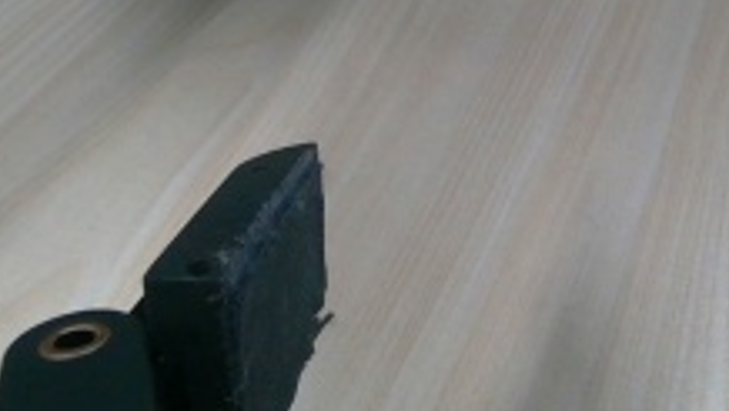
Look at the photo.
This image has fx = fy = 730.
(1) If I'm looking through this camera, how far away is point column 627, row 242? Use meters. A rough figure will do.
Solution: roughly 0.18 meters
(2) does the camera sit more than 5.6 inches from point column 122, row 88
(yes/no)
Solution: yes
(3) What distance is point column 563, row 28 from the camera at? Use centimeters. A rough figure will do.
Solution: roughly 23 centimeters
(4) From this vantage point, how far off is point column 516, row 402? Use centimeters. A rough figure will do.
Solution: roughly 16 centimeters
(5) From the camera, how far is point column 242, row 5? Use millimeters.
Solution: roughly 255 millimeters
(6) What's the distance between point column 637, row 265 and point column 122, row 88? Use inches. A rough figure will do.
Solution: roughly 6 inches
